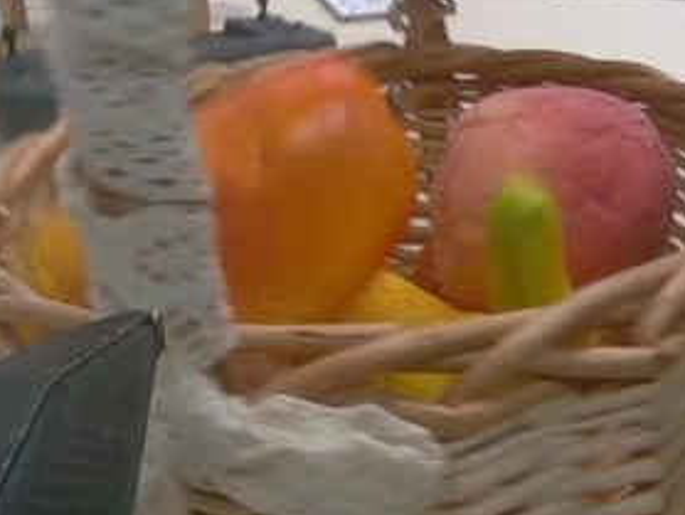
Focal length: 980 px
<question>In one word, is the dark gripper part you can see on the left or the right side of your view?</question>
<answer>Left</answer>
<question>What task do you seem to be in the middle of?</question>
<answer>I seem to be picking or placing toy fruit at a woven basket.</answer>
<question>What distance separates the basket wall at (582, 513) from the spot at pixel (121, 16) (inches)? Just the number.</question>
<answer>4.2</answer>
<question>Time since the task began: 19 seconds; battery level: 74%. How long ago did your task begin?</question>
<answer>19 seconds ago</answer>
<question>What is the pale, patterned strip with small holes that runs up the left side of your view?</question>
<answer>It looks like white lace wrapped around the basket's handle.</answer>
